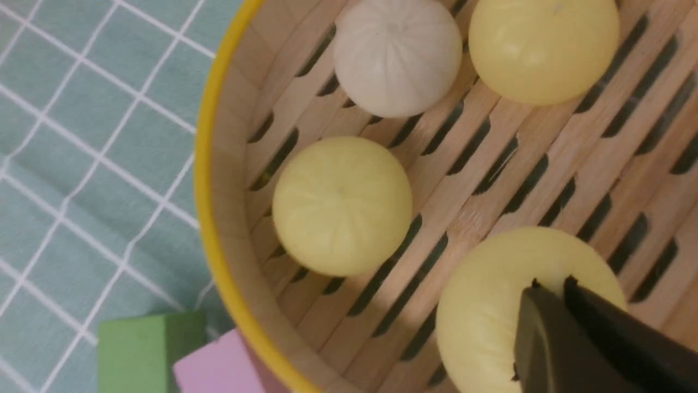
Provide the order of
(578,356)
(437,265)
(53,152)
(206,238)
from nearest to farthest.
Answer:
1. (578,356)
2. (206,238)
3. (437,265)
4. (53,152)

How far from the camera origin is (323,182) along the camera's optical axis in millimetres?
184

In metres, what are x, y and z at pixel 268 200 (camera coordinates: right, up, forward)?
(-0.042, 0.002, 0.225)

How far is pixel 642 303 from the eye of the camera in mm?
193

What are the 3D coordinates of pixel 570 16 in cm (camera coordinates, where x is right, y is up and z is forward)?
(7.7, 6.9, 18.2)

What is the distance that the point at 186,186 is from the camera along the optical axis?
273 millimetres

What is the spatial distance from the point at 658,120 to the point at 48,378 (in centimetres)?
33.3

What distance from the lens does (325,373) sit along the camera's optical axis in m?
0.194

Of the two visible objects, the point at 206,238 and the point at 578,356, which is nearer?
the point at 578,356

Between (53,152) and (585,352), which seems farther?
(53,152)

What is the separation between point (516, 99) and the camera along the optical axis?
0.196 m

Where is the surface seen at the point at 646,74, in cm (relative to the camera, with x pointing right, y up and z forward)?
(12.1, 5.5, 21.0)

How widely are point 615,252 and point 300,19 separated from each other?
6.71 inches

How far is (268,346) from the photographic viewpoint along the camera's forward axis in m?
0.179

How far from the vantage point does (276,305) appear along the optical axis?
0.211m

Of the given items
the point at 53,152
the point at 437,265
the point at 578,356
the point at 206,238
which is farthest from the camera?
the point at 53,152

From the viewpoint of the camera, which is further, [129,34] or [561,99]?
[129,34]

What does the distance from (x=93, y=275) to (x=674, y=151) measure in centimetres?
29.7

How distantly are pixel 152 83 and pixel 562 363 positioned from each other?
10.91 inches

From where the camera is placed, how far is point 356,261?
18.5cm

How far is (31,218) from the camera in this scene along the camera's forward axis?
11.61 inches

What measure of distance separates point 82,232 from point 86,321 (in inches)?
1.98

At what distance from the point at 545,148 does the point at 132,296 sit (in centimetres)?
22.7
